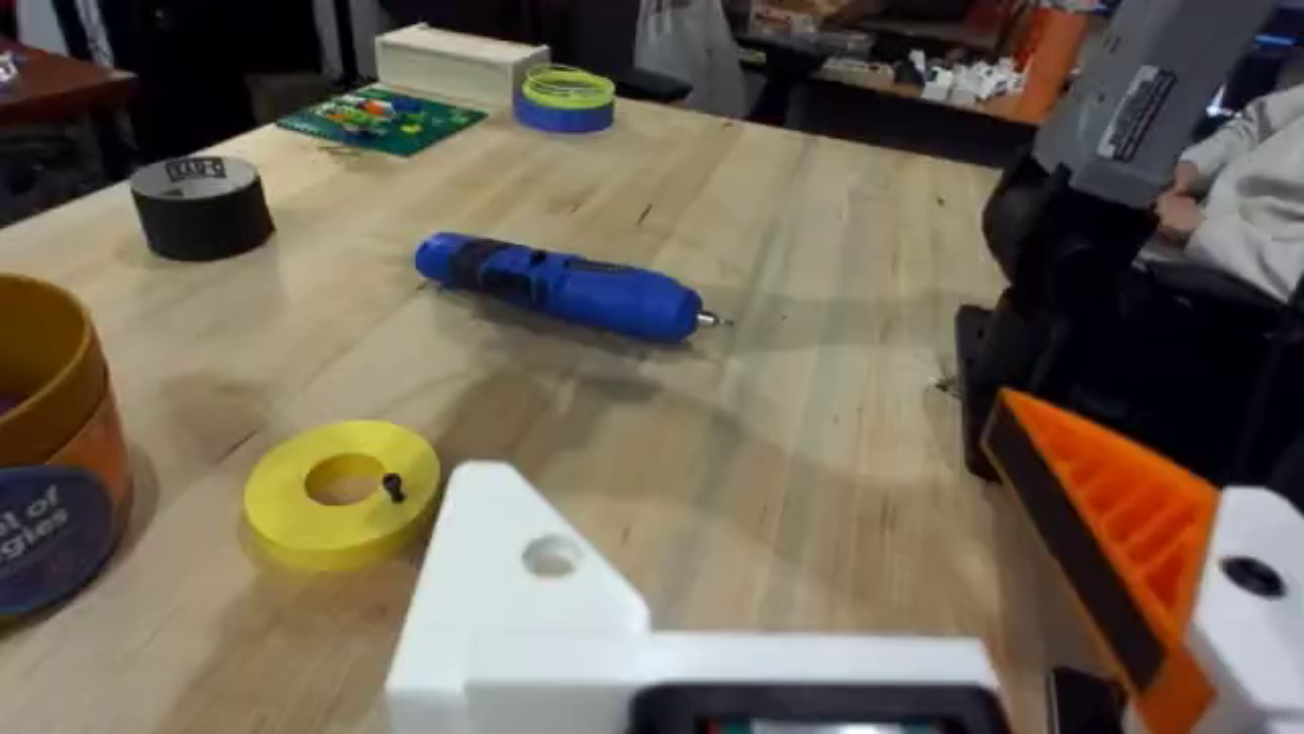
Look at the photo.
How long is the blue screwdriver in reality?
1. 21.5 cm
2. 30.5 cm
1.
Can I get the width of the blue screwdriver?
1. 4.4 cm
2. 2.2 cm
3. 17.9 cm
4. 8.9 cm
1.
From the blue screwdriver at (561,288), how far is the small dark screw at (390,486)?
1. 32.9 cm
2. 11.6 cm
3. 19.5 cm
3.
What distance is there between the bare white holder at (520,594) and the black tape roll at (200,204)?
1. 109.7 cm
2. 51.7 cm
3. 24.4 cm
2.
